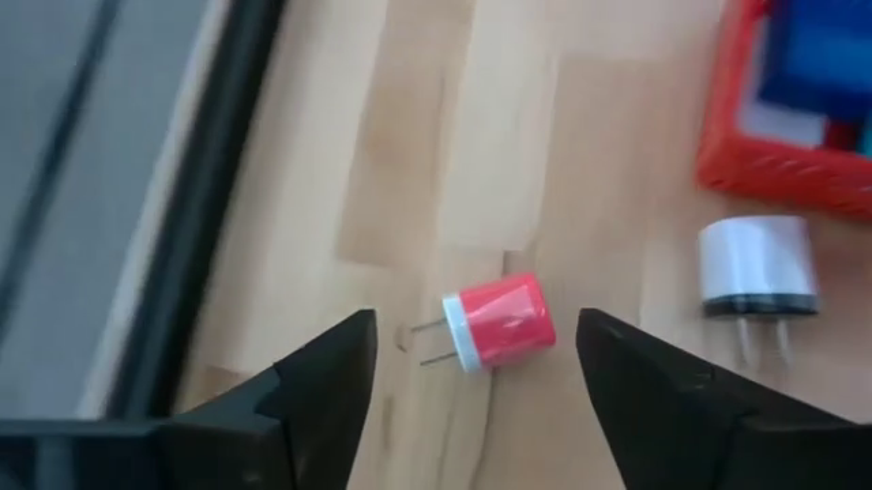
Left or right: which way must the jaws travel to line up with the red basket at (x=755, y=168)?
right
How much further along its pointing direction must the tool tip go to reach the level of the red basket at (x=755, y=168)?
approximately 5.7 centimetres
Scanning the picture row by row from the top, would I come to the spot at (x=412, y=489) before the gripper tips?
no
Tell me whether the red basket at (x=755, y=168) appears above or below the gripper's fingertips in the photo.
above
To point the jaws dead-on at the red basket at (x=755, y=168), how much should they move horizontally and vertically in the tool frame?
right: 10.0 centimetres, up: 3.0 centimetres
